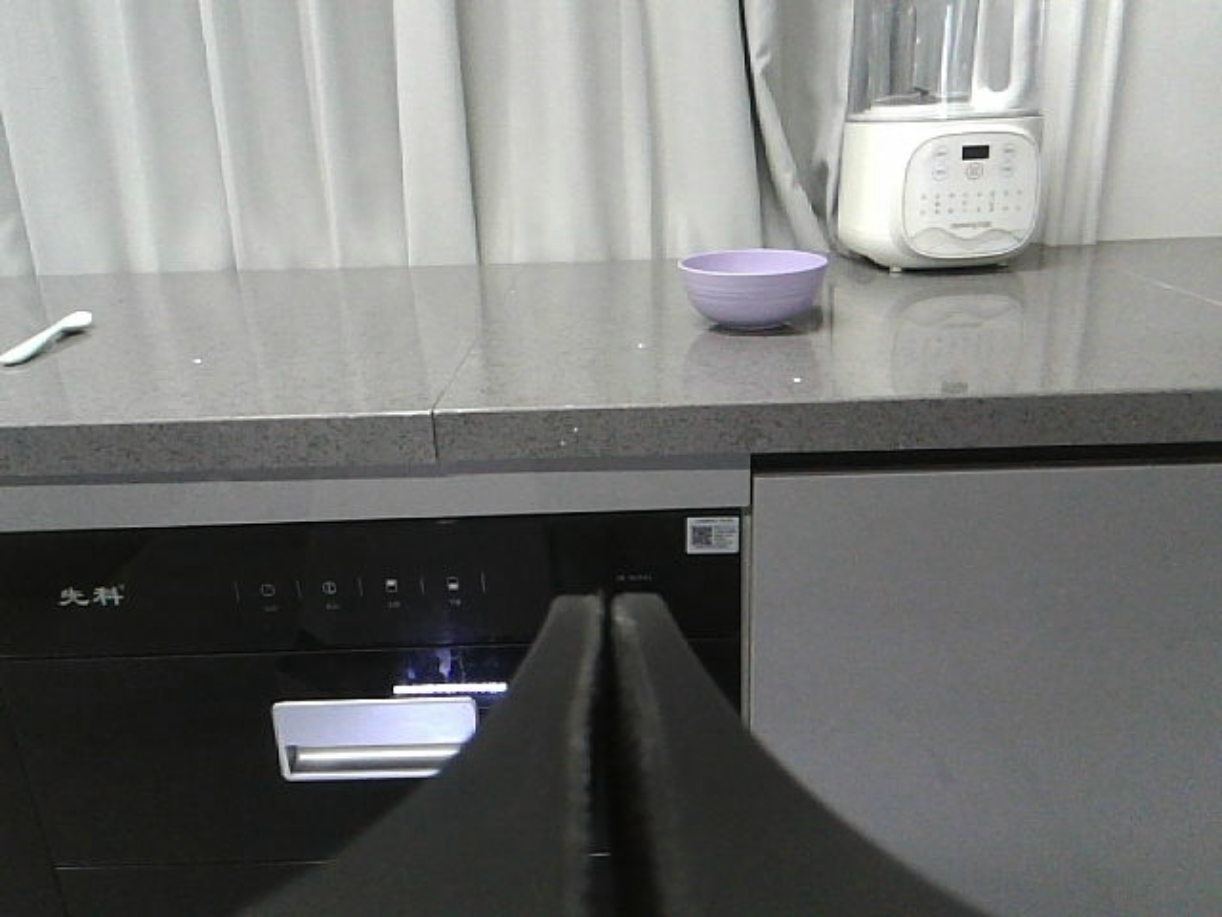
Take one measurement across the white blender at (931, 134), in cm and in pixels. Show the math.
Physical size: about 20.9 cm
Edges: (844, 134), (1039, 134)
Apparent size = 1039 - 844 = 195 px
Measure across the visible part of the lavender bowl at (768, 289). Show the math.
Physical size: about 11.5 cm
Edges: (686, 289), (818, 289)
Apparent size = 818 - 686 = 132 px
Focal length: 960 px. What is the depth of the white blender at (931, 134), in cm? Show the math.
Distance from the camera = focal length * physical size / apparent size = 960 * 20.9 / 195 = 102.9 cm
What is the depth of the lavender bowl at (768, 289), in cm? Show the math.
Distance from the camera = focal length * physical size / apparent size = 960 * 11.5 / 132 = 83.6 cm
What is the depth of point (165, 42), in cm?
120.8
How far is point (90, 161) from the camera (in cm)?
126.8
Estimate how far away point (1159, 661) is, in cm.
75.1
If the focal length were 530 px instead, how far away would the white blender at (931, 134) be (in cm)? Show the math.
Distance from the camera = focal length * physical size / apparent size = 530 * 20.9 / 195 = 56.8 cm
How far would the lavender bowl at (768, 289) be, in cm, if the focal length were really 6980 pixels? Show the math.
Distance from the camera = focal length * physical size / apparent size = 6980 * 11.5 / 132 = 608.1 cm
